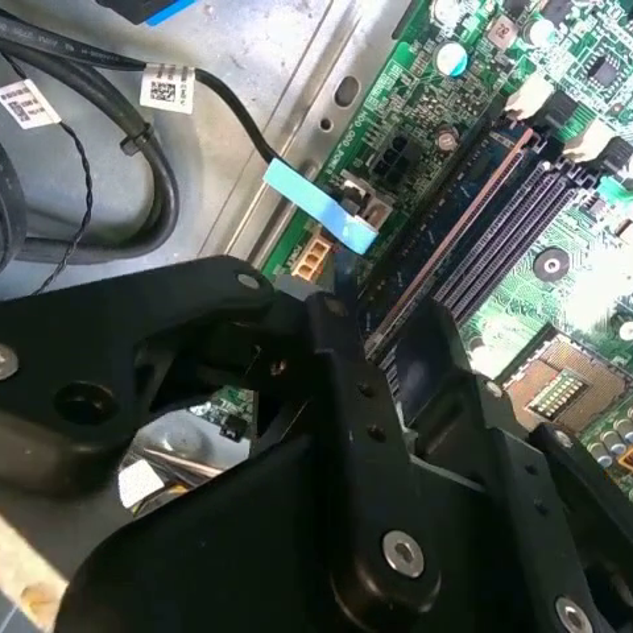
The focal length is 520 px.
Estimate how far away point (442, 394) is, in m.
0.12
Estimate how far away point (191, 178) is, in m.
0.17
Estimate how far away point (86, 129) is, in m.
0.17
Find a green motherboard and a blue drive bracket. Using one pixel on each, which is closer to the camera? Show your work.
Green motherboard: pixel (609, 330), depth: about 18.5 cm
Blue drive bracket: pixel (348, 230), depth: about 14.5 cm
Depths: 14.5 < 18.5
Closer: blue drive bracket
